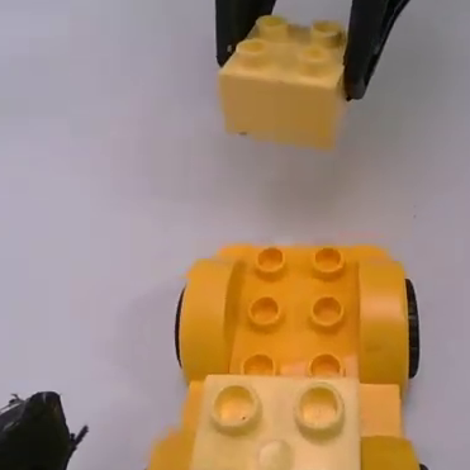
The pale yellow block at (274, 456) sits 0.9 centimeters from the gripper's fingertips.
